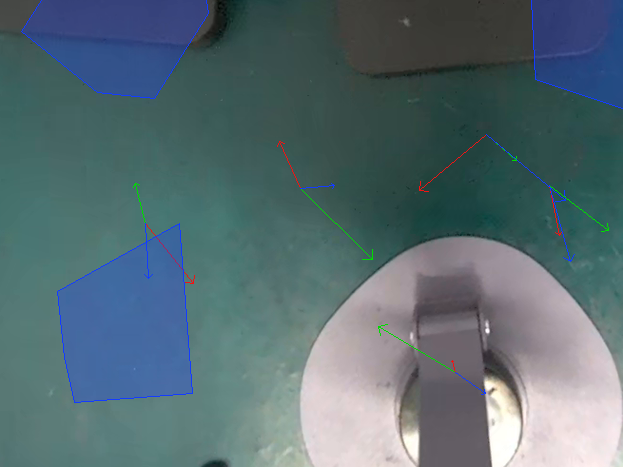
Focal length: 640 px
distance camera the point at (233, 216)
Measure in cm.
about 18.5 centimetres

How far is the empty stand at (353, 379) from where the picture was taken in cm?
about 18.4 centimetres

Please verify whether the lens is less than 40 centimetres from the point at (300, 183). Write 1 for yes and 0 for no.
1

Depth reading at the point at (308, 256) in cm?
about 18.2 centimetres

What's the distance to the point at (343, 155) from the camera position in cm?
about 17.5 centimetres

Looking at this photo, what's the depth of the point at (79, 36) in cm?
about 18.2 centimetres

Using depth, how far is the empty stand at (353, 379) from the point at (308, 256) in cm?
about 3.4 centimetres

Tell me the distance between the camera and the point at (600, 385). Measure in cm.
about 16.8 centimetres

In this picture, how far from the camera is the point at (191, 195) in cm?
about 18.7 centimetres

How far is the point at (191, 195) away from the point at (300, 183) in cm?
about 3.0 centimetres

